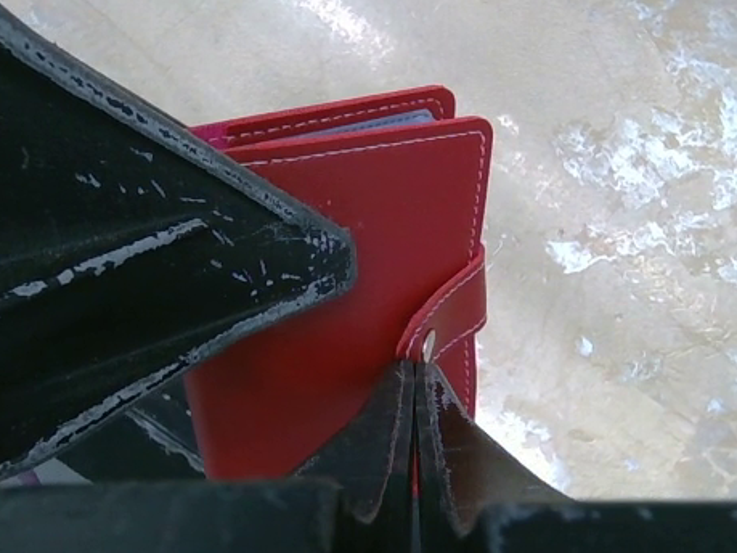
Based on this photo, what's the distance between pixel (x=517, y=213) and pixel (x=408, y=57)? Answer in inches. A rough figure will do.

About 4 inches

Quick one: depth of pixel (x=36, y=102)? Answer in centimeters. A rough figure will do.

About 9 centimeters

